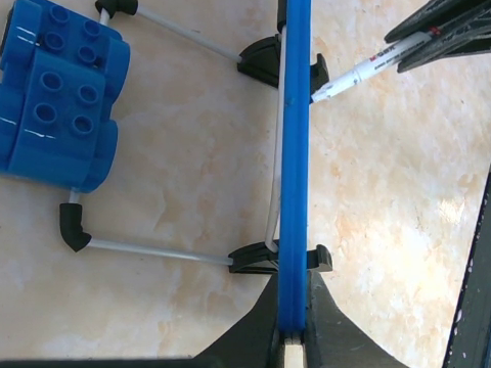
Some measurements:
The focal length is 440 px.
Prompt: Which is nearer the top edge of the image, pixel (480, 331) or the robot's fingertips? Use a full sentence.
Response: The robot's fingertips are closer to the top edge than pixel (480, 331).

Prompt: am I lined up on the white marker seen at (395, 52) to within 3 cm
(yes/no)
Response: no

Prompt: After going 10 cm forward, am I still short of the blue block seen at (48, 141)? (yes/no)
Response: no

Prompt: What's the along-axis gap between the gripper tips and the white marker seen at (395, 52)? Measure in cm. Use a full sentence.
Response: The axial distance from the jaws to the white marker seen at (395, 52) is 15.2 cm.

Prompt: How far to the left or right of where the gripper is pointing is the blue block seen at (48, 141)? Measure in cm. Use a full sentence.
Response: Measured sideways from the fingers, the position of the blue block seen at (48, 141) is 11.5 cm to the left.

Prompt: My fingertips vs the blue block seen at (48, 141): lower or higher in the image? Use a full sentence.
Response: In the image, the fingertips appear lower than the blue block seen at (48, 141).

